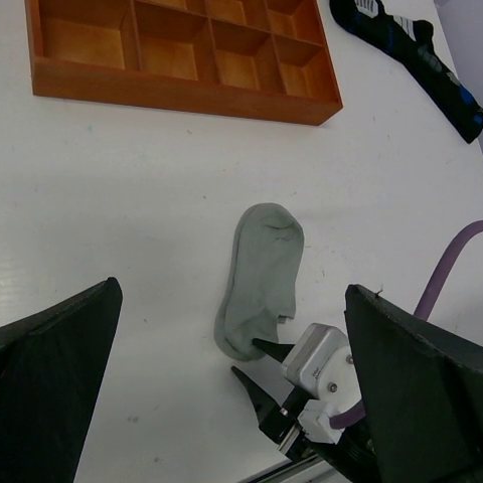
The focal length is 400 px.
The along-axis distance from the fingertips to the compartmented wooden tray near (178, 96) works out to 29.4 cm.
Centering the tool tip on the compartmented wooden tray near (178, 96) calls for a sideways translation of 6.9 cm to the left.
